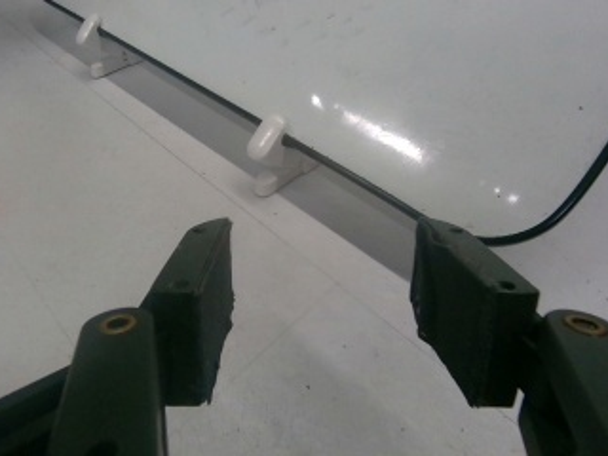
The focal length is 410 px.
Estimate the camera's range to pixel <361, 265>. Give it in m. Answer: 0.179 metres
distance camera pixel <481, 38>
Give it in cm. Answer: 15.5 centimetres
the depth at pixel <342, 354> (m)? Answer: 0.154 metres
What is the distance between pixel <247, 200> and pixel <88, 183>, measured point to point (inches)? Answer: 3.4 inches
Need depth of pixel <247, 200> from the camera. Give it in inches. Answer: 8.0 inches
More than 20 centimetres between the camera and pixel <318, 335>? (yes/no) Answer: No
